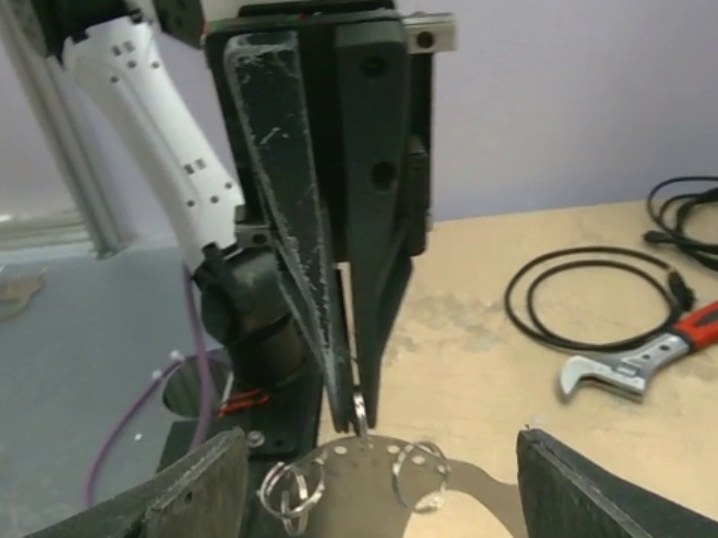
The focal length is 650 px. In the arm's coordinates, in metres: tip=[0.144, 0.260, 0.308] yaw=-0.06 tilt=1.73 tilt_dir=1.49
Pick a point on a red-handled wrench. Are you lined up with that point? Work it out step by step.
Red-handled wrench: pixel (624, 370)
Going straight down, the gripper lands: below the image
Offset right in the image ~ 0.168 m
Offset up in the image ~ 0.298 m
Image right, in the arm's axes = (cos(yaw), sin(yaw)) = (cos(-0.06), sin(-0.06)) = (0.998, -0.060)
Image up, in the arm's axes = (-sin(yaw), cos(yaw)) = (0.060, 0.998)
Move = offset right * image right + offset up * image up = 0.168 * (0.998, -0.060) + 0.298 * (0.060, 0.998) = (0.186, 0.287) m
Target = tip + move = (0.144, 0.260) + (0.186, 0.287) = (0.330, 0.547) m
Distance to move = sqrt(0.186**2 + 0.287**2) = 0.342 m
Lined up (within 0.02 m)? 0.342 >= 0.02, so no
